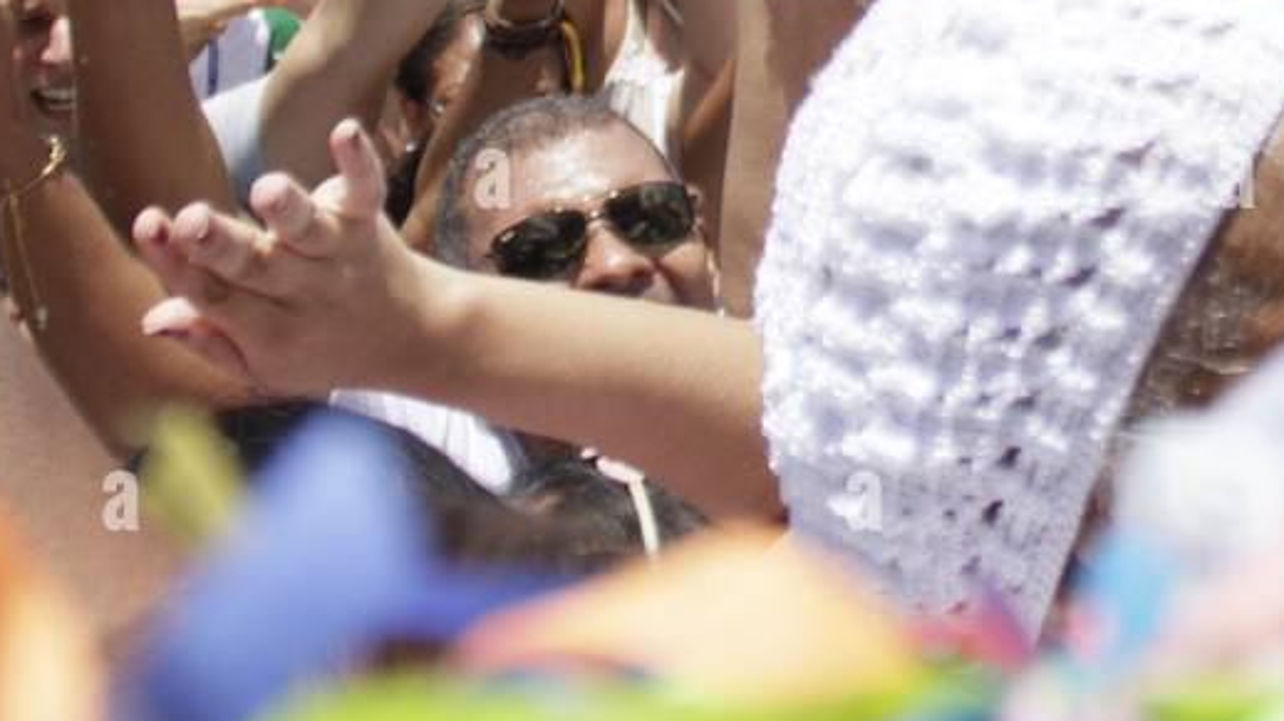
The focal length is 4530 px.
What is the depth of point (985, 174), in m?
2.018
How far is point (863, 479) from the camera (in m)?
2.049
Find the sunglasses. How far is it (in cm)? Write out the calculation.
Pixel: (573, 226)
Opposite edges: (489, 258), (697, 204)
Size in the image = sqrt((697 - 489)^2 + (258 - 204)^2) = 215 px
Real size: about 13.5 cm
Depth = focal length * real size / size in the image = 4530 * 13.5 / 215 = 284.4 cm
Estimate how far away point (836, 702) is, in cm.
165.3
